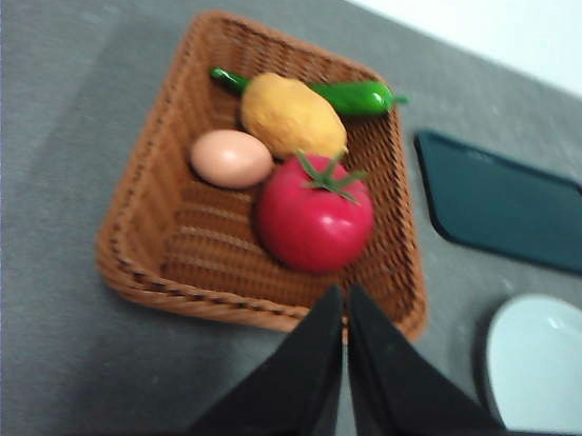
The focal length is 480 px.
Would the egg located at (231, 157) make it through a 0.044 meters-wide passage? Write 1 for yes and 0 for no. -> 0
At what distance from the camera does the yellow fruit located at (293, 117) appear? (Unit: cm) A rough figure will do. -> From the viewpoint of this photo, the yellow fruit located at (293, 117) is 37 centimeters away.
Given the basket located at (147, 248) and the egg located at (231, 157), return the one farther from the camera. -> Out of the basket located at (147, 248) and the egg located at (231, 157), the one further from the camera is the egg.
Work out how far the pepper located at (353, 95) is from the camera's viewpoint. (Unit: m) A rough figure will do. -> The pepper located at (353, 95) has a depth from the camera of 0.43 meters.
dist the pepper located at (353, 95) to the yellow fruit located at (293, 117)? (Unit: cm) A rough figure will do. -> In the real scene, the pepper located at (353, 95) and the yellow fruit located at (293, 117) are separated by 8 centimeters, point to point.
